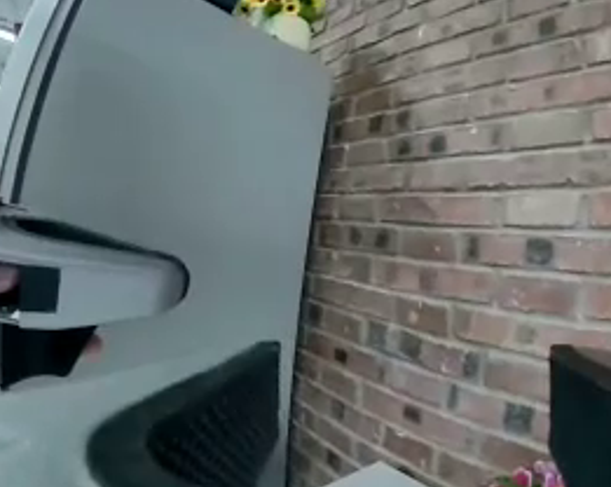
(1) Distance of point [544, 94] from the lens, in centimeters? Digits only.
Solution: 40.0
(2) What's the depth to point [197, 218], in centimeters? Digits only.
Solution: 59.0
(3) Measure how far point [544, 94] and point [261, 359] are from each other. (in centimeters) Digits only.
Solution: 52.3
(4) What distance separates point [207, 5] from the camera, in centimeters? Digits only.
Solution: 53.0
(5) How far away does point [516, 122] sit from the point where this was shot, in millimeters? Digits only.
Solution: 439
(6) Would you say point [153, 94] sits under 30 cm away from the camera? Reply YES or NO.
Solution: NO
